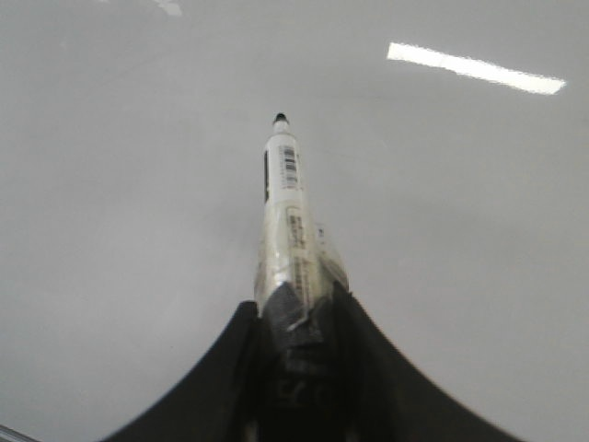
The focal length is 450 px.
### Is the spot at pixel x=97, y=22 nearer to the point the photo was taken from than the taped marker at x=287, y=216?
no

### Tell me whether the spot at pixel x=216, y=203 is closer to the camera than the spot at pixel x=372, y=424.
no

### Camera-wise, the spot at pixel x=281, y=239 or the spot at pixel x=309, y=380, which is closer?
the spot at pixel x=309, y=380

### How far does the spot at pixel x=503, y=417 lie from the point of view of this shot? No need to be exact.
11 inches

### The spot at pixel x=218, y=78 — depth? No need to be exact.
11 inches

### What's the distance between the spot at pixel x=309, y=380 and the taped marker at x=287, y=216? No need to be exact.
2 inches

